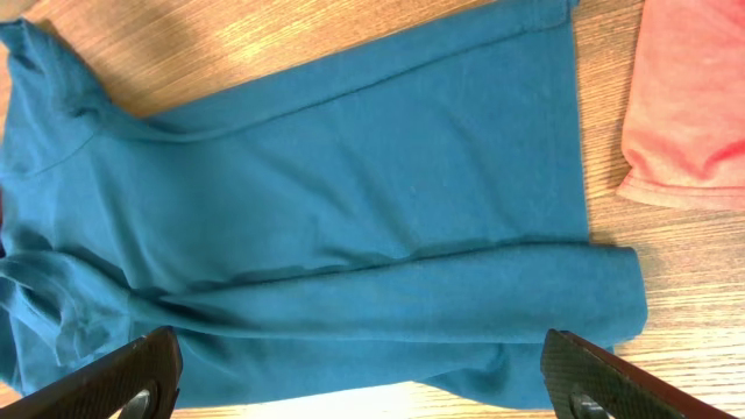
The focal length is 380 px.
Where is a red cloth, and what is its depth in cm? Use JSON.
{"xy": [683, 127], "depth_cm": 25.3}
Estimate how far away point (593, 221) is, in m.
0.28
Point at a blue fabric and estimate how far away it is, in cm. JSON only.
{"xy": [330, 219], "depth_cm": 34.6}
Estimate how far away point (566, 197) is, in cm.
28.1
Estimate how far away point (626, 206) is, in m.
0.27
